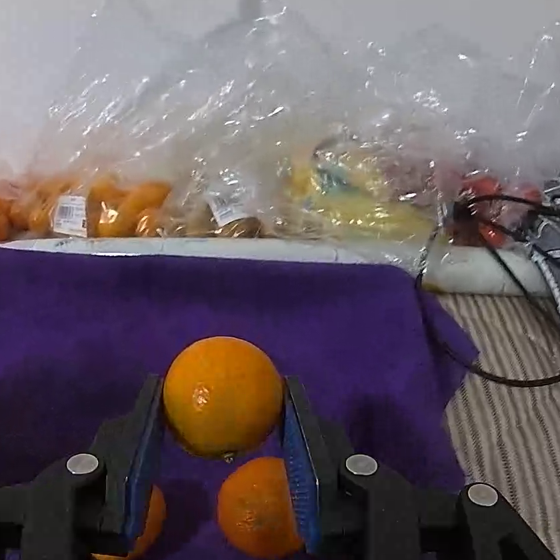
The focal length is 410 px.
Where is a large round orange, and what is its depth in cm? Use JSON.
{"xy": [221, 394], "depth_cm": 9.7}
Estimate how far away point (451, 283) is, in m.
0.253
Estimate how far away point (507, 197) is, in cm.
24.5
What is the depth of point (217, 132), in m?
0.334
